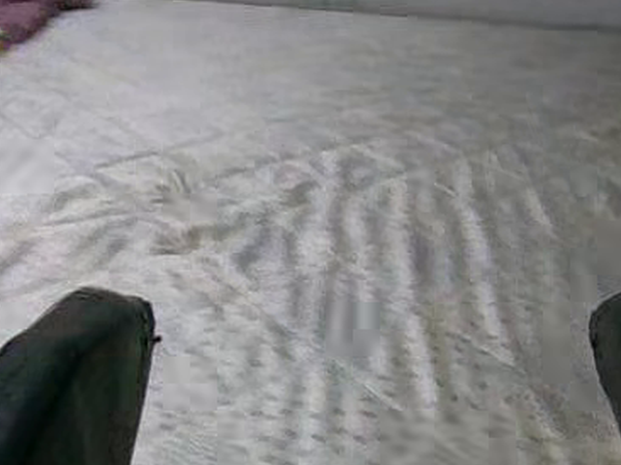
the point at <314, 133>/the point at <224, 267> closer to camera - the point at <224, 267>
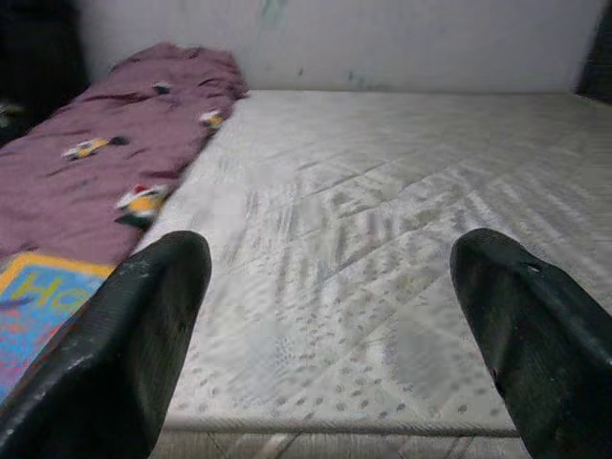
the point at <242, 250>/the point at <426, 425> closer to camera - the point at <426, 425>
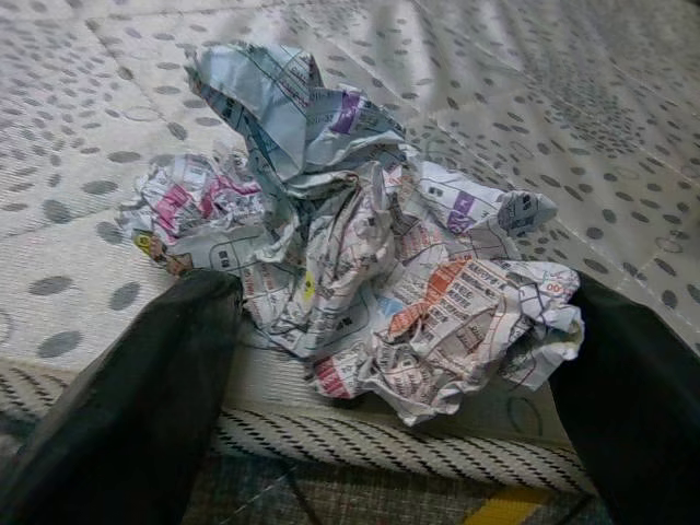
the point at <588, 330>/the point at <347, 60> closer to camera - the point at <588, 330>
